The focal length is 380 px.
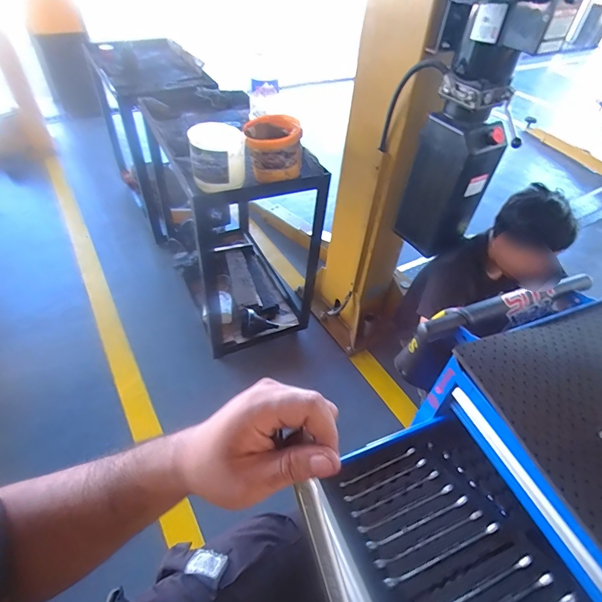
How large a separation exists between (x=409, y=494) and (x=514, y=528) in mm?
162

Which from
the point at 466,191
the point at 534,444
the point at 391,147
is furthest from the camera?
the point at 391,147

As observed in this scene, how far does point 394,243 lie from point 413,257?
0.796 m

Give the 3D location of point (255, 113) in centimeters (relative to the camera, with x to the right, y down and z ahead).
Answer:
(-18.1, -74.0, 150.6)

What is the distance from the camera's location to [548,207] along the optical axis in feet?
3.507

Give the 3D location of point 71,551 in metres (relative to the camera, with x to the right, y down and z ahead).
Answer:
(-0.184, 0.201, 0.307)

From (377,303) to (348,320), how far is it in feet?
0.575

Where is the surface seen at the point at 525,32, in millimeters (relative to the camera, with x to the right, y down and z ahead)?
(536, -641, 913)

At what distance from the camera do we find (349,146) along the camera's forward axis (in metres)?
1.596

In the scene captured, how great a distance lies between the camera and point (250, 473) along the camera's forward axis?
0.798 feet

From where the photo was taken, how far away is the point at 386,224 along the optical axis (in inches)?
61.20

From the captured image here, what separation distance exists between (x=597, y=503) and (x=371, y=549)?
304 mm

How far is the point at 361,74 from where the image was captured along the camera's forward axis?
142.0cm

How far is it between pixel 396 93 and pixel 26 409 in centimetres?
181.7

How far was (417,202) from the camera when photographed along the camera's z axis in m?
1.287

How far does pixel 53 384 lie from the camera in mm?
1657

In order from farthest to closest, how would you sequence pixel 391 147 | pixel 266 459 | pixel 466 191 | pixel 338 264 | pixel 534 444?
pixel 338 264
pixel 391 147
pixel 466 191
pixel 534 444
pixel 266 459

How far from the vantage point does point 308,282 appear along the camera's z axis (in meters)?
1.743

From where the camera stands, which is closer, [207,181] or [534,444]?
[534,444]

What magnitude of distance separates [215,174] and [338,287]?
1.025 meters

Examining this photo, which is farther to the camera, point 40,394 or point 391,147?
point 40,394

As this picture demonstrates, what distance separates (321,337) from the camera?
6.248 feet

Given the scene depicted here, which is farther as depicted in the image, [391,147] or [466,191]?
[391,147]
